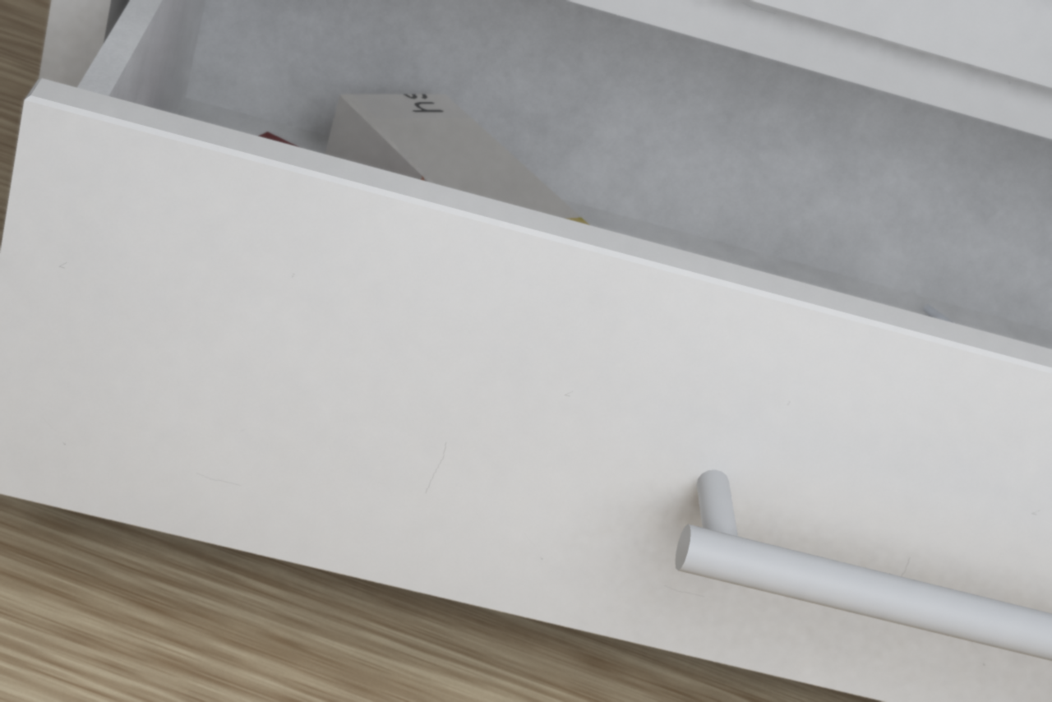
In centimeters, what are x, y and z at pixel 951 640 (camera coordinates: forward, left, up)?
(45.4, -11.1, -7.5)

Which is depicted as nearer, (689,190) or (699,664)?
(699,664)

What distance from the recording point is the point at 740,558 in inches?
15.69

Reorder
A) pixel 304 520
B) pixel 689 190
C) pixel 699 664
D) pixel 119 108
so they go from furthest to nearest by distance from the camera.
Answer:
pixel 689 190, pixel 699 664, pixel 304 520, pixel 119 108

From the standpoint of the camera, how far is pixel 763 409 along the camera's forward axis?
418mm

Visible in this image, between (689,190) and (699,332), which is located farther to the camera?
(689,190)

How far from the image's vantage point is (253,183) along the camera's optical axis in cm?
38.9

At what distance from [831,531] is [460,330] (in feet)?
0.355

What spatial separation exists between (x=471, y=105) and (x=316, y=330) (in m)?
0.261

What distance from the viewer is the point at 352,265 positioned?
0.399 meters

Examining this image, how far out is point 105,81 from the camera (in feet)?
1.454

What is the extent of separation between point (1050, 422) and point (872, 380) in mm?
46

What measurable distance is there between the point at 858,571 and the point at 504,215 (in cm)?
11.6

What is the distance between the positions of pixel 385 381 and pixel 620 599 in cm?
8.7

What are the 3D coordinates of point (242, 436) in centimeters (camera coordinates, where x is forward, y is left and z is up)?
(42.3, 6.9, -2.1)

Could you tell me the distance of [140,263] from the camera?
399 millimetres

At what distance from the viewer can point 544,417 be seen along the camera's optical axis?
1.378 ft

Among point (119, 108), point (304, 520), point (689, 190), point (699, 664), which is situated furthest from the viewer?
point (689, 190)

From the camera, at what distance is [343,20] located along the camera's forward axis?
0.636 metres

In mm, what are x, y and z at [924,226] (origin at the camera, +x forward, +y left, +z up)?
(677, -155, 48)

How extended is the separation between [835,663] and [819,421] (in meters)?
0.077

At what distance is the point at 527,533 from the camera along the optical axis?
43.8cm
